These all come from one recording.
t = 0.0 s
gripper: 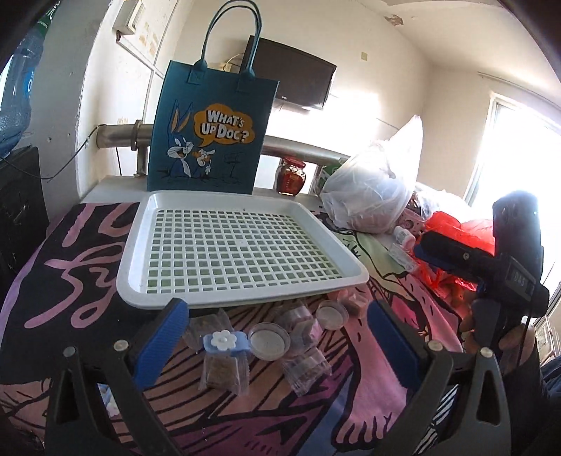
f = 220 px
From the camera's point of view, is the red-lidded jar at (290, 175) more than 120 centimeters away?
no
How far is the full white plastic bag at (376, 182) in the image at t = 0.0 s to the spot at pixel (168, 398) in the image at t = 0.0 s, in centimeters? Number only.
55.2
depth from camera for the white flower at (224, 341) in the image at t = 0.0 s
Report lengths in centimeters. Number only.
16.4
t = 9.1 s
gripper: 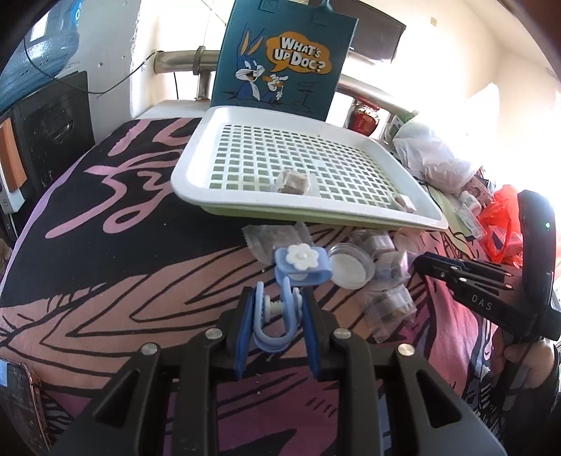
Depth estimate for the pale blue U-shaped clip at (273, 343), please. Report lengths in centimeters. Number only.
10.3
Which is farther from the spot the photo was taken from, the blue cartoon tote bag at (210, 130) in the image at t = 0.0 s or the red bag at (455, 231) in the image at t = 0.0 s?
blue cartoon tote bag
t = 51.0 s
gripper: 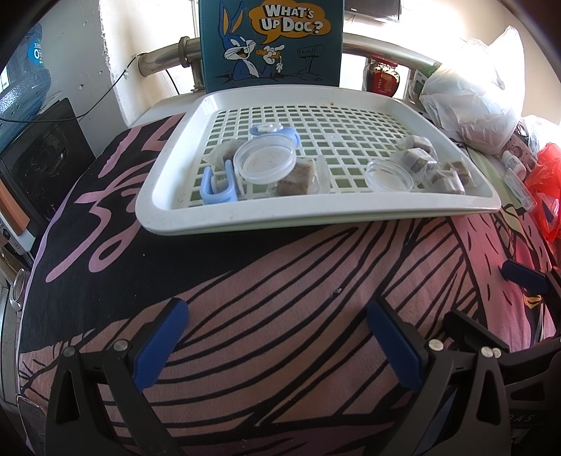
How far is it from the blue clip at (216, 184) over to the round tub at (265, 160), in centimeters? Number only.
3.5
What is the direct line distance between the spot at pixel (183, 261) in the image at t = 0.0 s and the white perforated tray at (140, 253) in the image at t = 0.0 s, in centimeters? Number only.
5.7
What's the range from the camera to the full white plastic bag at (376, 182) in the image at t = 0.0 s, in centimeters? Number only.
47.7
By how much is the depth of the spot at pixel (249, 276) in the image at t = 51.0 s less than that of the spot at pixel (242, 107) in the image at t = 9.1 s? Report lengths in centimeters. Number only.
18.3
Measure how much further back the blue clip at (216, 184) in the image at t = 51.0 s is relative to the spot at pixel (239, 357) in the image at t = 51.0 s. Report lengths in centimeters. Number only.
3.6
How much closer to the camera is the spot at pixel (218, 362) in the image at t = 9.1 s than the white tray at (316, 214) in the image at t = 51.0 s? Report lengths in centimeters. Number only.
3.7
